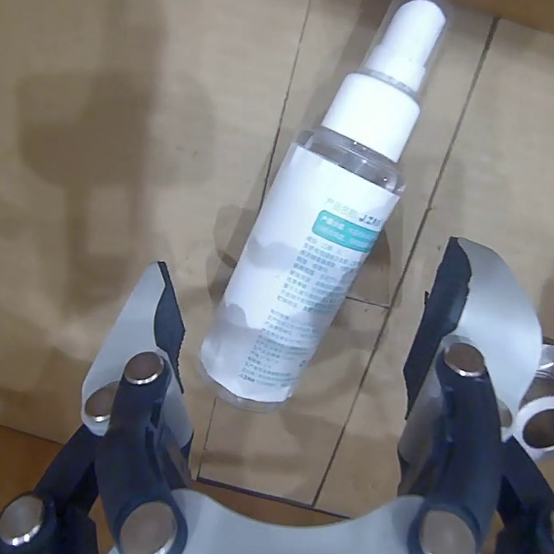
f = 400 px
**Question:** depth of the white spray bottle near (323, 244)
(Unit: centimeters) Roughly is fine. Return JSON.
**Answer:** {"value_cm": 11}

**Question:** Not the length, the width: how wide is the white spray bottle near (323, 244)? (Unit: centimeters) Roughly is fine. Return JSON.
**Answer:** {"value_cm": 4}

